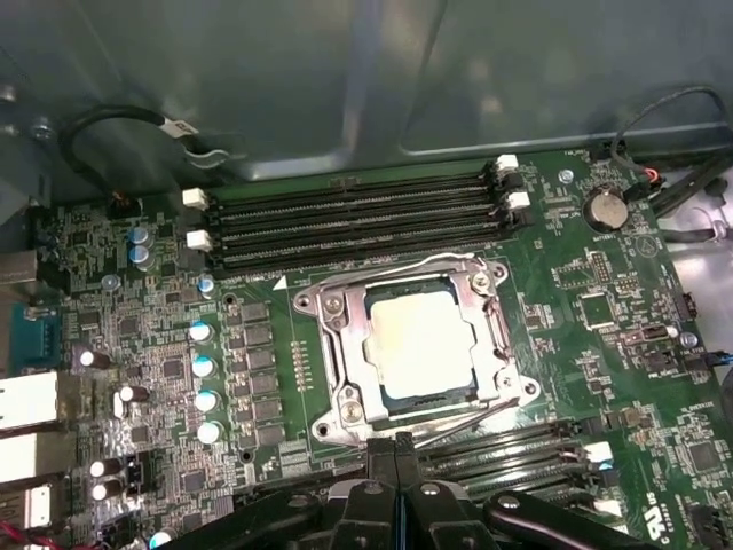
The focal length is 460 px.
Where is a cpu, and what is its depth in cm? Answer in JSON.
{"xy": [423, 345], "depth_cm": 19.7}
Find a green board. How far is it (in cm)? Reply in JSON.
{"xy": [596, 311], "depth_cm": 22.0}
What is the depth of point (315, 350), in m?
0.199
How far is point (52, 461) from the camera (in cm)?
16.0
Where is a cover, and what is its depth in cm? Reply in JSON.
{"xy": [349, 337], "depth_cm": 19.7}
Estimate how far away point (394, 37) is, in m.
0.153
